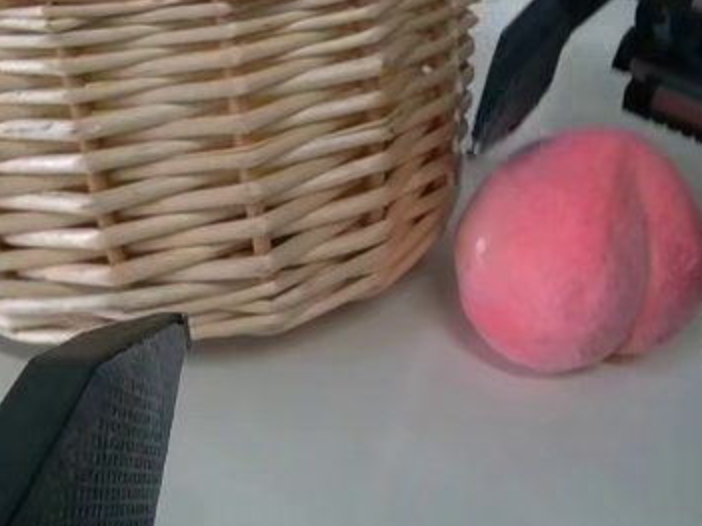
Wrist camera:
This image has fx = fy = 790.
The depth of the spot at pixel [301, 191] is 19.7 cm.
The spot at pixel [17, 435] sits 6.8 cm from the camera.
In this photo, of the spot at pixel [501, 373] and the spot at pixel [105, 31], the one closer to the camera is the spot at pixel [105, 31].
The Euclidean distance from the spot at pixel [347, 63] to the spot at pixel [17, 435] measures 13.8 cm.
